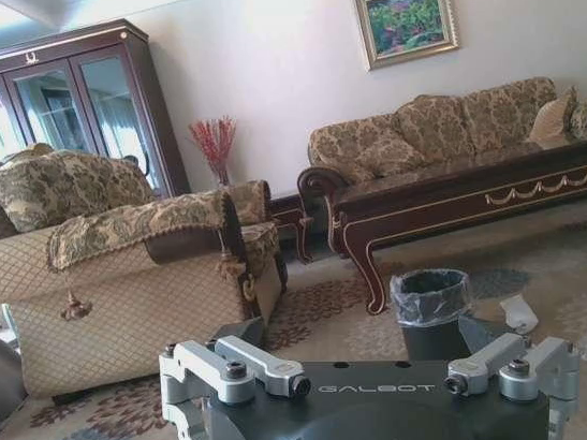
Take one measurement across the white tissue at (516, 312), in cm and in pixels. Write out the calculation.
True span ≈ 11.7 cm
Opposite edges: (507, 299), (529, 331)
Apparent span = √((529 - 507)² + (331 - 299)²) = 39 px
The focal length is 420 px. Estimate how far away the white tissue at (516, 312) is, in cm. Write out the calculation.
Depth = focal length × true span / apparent span = 420 × 11.7 / 39 = 126.0 cm
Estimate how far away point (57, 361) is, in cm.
154.4
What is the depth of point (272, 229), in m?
2.05
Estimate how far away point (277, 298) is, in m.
2.15
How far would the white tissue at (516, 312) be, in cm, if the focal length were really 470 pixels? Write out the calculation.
Depth = focal length × true span / apparent span = 470 × 11.7 / 39 = 141.0 cm
